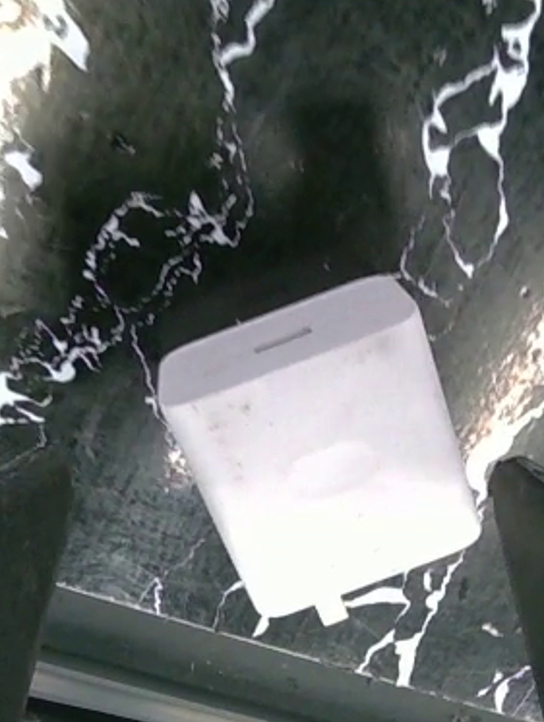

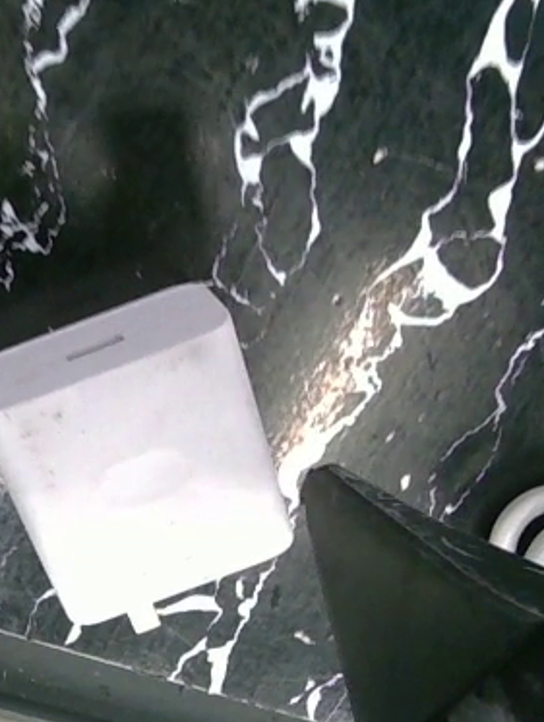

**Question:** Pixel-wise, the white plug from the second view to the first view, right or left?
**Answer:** Right.

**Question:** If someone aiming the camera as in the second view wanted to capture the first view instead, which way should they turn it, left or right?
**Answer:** Left.

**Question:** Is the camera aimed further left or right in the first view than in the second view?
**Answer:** Left.

